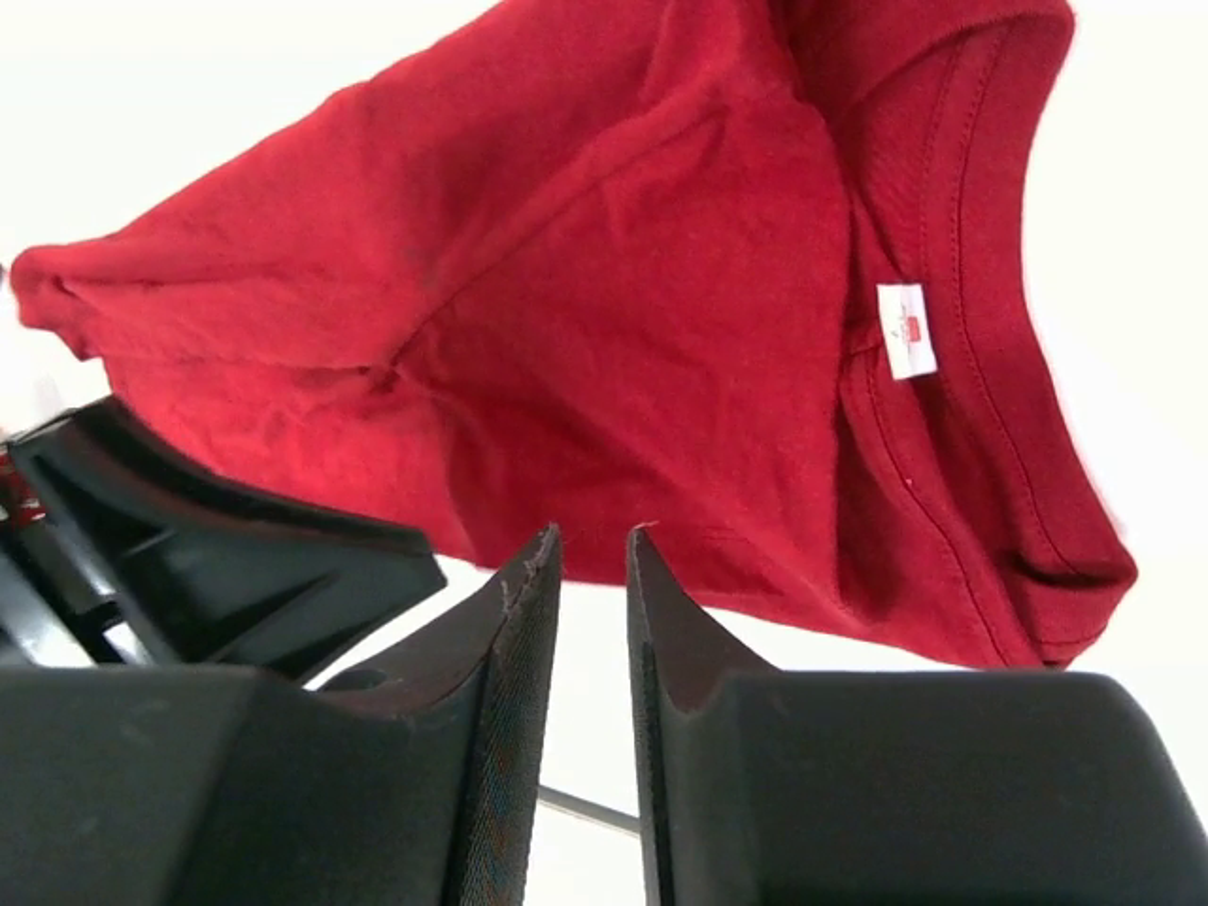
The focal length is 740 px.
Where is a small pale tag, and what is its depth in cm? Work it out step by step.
Location: (903, 306)
Edges: (898, 286), (915, 376)
Size in the image = √((915 − 898)² + (376 − 286)²) = 92 px
Actual size ≈ 2.6 cm
Distance from the camera = focal length × actual size / size in the image = 740 × 2.6 / 92 = 20.9 cm
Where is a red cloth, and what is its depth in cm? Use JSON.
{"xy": [555, 272], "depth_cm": 26.6}
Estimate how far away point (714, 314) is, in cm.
23.8
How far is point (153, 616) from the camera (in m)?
0.206
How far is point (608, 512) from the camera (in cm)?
29.3
